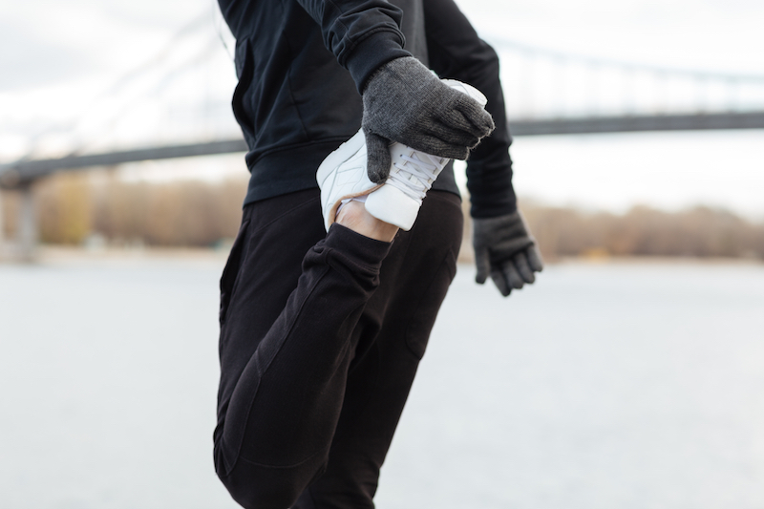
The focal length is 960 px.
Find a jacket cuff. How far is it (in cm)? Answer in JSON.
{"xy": [374, 54], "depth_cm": 134.8}
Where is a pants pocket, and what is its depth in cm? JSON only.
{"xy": [232, 270], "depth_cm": 165.6}
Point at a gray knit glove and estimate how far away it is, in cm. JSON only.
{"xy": [417, 116], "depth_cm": 131.3}
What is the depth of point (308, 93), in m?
1.550
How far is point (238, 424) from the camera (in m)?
1.456
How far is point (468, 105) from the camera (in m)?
1.314
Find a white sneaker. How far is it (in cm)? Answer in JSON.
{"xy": [398, 182], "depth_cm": 138.5}
